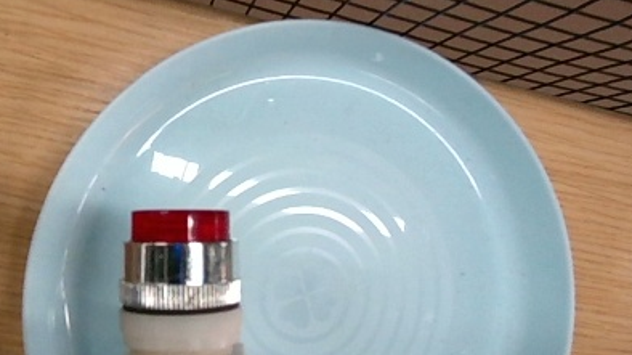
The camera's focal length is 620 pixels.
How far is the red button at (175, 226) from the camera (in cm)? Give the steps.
Actual span ≈ 2.2 cm
Endpoints: (132, 226), (228, 226)
Apparent span = 228 - 132 = 96 px
Depth = focal length * actual span / apparent span = 620 * 2.2 / 96 = 14.2 cm
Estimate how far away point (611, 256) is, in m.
0.247
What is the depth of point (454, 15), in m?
0.187
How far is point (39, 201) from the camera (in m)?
0.209
